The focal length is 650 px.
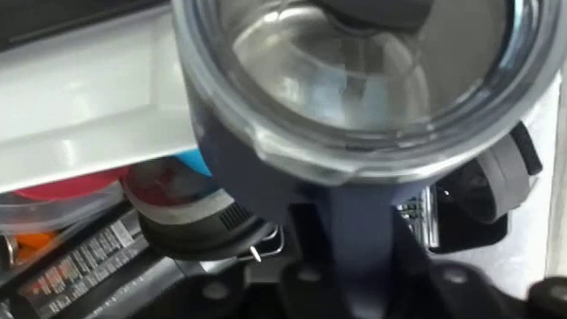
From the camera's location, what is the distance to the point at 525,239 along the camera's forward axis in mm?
793

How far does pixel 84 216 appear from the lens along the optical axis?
1.600ft

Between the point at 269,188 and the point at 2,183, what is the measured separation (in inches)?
6.89

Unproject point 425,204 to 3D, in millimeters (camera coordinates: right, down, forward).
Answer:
(99, 32, 469)

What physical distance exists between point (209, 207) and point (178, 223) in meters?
0.021

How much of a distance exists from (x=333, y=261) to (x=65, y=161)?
0.186 m

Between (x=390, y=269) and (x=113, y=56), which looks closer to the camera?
(x=390, y=269)

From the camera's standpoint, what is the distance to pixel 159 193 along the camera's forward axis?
34.6 cm

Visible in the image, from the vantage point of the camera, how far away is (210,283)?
120 mm

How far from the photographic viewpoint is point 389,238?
146 millimetres

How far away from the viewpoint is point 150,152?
0.279 m

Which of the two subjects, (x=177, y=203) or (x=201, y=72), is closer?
(x=201, y=72)

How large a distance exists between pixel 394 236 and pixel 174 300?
56mm

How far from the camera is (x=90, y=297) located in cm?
38.8

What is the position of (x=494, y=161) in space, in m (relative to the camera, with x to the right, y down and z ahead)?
(0.132, 0.001, 0.422)

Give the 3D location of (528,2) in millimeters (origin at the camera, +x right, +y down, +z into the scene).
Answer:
(55, -36, 153)

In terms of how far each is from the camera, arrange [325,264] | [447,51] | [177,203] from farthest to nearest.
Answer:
[177,203] → [447,51] → [325,264]

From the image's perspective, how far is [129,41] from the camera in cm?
33.1

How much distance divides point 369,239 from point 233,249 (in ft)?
0.762

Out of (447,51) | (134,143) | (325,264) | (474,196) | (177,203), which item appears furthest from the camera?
(474,196)

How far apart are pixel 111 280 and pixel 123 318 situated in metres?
0.074

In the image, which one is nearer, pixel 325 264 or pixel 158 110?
pixel 325 264

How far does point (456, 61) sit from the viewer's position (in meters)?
0.155
